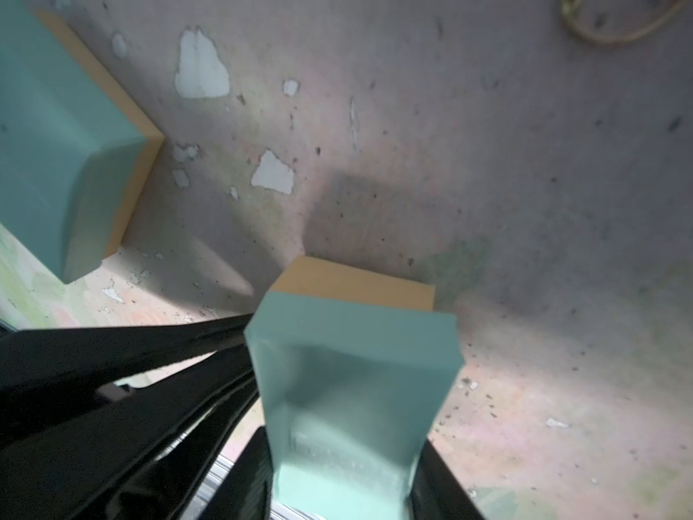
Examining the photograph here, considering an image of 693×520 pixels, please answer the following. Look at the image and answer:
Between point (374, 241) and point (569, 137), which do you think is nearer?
point (569, 137)

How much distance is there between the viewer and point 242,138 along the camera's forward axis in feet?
0.317

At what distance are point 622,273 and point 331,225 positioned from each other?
0.081 m

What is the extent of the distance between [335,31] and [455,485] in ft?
0.352

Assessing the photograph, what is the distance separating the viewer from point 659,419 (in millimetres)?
95

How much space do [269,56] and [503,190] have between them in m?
0.073

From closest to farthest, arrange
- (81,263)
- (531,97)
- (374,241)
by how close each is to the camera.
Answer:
(531,97) → (374,241) → (81,263)

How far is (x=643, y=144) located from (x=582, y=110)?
0.014 metres

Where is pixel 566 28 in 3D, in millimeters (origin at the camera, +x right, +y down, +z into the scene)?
(45, -44, 64)

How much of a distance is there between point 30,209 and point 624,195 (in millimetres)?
182

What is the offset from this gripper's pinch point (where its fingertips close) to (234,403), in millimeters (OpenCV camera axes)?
(-38, -3, 13)

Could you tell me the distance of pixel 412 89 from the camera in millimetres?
76

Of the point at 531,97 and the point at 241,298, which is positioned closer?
the point at 531,97

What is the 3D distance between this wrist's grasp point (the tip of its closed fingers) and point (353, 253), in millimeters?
57

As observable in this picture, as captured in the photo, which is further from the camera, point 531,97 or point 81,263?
point 81,263

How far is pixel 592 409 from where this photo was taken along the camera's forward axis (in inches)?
3.96

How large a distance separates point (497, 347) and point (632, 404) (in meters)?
0.042

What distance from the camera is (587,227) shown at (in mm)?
78

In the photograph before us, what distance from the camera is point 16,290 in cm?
21.7

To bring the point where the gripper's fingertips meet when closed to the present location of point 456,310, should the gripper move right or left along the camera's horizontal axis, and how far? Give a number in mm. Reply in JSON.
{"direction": "right", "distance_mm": 41}

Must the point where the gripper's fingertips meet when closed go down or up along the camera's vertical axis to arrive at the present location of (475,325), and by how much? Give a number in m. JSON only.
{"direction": "up", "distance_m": 0.033}

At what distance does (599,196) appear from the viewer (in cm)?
7.4

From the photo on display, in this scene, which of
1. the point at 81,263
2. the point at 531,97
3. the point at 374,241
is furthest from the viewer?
the point at 81,263

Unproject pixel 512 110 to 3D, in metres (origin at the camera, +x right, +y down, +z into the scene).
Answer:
(0.039, -0.033, 0.072)

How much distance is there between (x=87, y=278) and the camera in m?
0.170

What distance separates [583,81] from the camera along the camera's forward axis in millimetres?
66

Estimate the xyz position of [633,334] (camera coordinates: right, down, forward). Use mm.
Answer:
(80, 20, 86)
